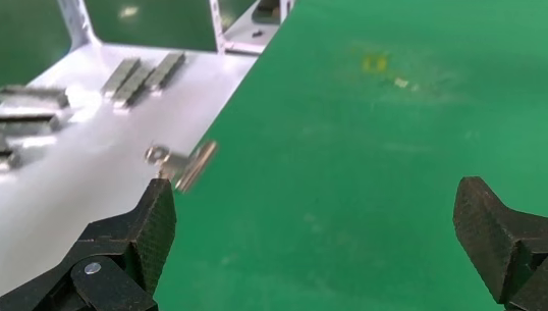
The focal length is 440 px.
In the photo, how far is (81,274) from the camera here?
10.5 centimetres

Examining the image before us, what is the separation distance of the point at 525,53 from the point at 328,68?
270mm

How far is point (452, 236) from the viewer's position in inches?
14.57

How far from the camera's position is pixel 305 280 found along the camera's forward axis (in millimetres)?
344

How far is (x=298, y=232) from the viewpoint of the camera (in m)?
0.38

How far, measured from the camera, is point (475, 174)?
0.42m

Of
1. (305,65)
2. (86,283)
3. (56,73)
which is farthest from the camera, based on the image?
(56,73)

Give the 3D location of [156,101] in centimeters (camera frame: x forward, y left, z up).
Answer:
(78.1, 20.5, 9.4)

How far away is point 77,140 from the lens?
708mm

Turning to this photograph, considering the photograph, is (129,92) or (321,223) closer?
(321,223)

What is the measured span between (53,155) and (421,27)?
595 millimetres

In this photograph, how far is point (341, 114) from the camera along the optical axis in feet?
1.67

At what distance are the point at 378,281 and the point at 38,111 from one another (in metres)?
0.67

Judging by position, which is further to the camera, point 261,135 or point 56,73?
point 56,73

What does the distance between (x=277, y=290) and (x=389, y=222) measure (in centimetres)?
11.7

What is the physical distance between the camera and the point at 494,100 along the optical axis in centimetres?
51.7

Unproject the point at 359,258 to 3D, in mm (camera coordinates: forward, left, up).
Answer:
(358, -69, -84)

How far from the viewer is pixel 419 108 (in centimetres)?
51.1

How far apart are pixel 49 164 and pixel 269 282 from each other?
46.8cm

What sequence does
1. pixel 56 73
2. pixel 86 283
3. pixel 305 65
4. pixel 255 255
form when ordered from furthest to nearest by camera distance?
pixel 56 73
pixel 305 65
pixel 255 255
pixel 86 283

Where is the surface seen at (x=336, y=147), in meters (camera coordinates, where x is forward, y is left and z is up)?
(0.467, -0.066, 0.008)

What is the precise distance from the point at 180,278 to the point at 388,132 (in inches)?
10.52
